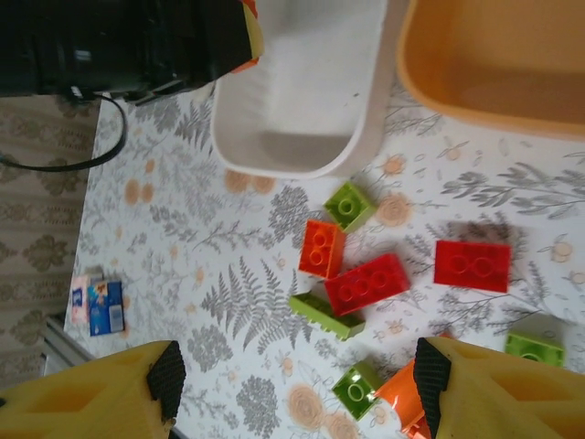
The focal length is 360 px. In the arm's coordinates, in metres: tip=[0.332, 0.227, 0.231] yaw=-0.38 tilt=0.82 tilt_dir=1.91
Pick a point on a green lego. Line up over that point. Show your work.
Green lego: at (350, 208)
Spot straight below the gripper: (461, 297)
Error right in the picture ≈ -0.083 m
Error up in the picture ≈ 0.076 m
Picture right, in the arm's axes = (cos(yaw), sin(yaw)) = (cos(-0.38), sin(-0.38)) = (0.929, -0.371)
Picture up, in the arm's axes = (-sin(yaw), cos(yaw)) = (0.371, 0.929)
Move = error right * picture right + error up * picture up = -0.083 * (0.929, -0.371) + 0.076 * (0.371, 0.929) = (-0.049, 0.101) m
New position = tip + move = (0.332, 0.227) + (-0.049, 0.101) = (0.283, 0.328) m
Distance to move = sqrt((-0.049)^2 + 0.101^2) = 0.112 m
Lined up to begin with (within 0.02 m)? 0.112 >= 0.02, so no
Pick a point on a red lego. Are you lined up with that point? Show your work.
Red lego: at (463, 264)
Spot straight below the gripper: (461, 297)
Error right in the picture ≈ 0.007 m
Error up in the picture ≈ 0.025 m
Picture right, in the arm's axes = (cos(yaw), sin(yaw)) = (cos(-0.38), sin(-0.38)) = (0.929, -0.371)
Picture up, in the arm's axes = (-sin(yaw), cos(yaw)) = (0.371, 0.929)
Move = error right * picture right + error up * picture up = 0.007 * (0.929, -0.371) + 0.025 * (0.371, 0.929) = (0.016, 0.021) m
New position = tip + move = (0.332, 0.227) + (0.016, 0.021) = (0.348, 0.248) m
Distance to move = sqrt(0.016^2 + 0.021^2) = 0.026 m
Lined up (within 0.02 m)? 0.026 >= 0.02, so no
